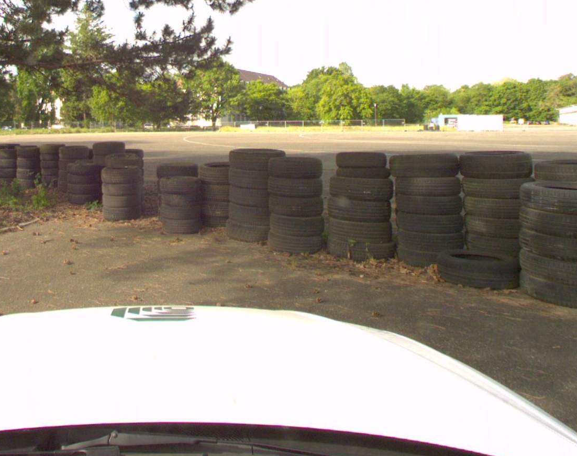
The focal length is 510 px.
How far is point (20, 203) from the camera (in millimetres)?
8376

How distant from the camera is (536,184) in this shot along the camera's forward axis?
17.2ft

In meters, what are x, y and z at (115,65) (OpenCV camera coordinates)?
(-3.72, -3.42, 10.31)

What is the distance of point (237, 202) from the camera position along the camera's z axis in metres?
6.80

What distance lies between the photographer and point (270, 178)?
6.27m

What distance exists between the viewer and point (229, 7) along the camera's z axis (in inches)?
347

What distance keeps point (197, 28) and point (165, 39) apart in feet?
3.59

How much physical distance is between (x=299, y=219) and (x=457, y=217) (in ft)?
5.20

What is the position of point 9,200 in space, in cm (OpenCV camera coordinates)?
(-499, -34, 838)

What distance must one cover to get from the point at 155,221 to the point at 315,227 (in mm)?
2648

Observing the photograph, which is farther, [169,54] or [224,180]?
[169,54]

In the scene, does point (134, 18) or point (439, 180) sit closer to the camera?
point (439, 180)

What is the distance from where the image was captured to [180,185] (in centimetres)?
689

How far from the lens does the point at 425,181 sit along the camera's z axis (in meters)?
5.83

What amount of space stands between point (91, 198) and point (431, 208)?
5.84 metres

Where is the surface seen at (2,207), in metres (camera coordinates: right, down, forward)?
(-4.54, -0.20, 7.43)

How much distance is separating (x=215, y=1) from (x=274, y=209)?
3543mm

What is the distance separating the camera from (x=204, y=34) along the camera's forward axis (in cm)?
1087

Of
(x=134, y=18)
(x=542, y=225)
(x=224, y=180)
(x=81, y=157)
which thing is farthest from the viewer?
(x=81, y=157)

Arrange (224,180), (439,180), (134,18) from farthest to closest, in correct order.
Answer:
(134,18)
(224,180)
(439,180)

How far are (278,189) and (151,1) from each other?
24.7 ft

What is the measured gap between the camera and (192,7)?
330 inches

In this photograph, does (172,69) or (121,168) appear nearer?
(121,168)
